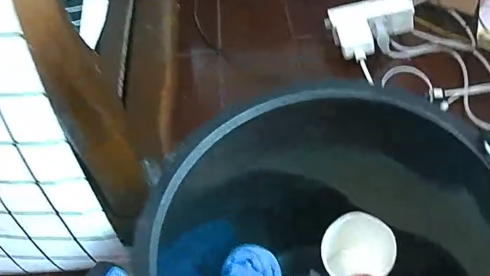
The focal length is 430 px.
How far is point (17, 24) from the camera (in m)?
0.169
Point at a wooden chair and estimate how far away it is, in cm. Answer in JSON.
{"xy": [79, 52], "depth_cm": 24.3}
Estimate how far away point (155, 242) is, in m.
0.231
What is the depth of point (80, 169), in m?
0.253
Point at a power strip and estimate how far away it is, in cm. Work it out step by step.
Position in the image: (370, 20)
Endpoints: (367, 0), (379, 50)
Size in pixels = sqrt((379 - 367)**2 + (50 - 0)**2) = 51 px
Actual size ~ 8.0 cm
Distance from the camera = focal length * actual size / size in pixels = 430 * 8.0 / 51 = 67.5 cm
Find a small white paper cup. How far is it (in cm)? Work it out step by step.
Position in the image: (359, 240)
Endpoints: (319, 251), (395, 242)
Size in pixels = sqrt((395 - 319)**2 + (251 - 242)**2) = 77 px
Actual size ~ 7.3 cm
Distance from the camera = focal length * actual size / size in pixels = 430 * 7.3 / 77 = 40.8 cm
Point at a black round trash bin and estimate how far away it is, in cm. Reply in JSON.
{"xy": [232, 122], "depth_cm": 28.0}
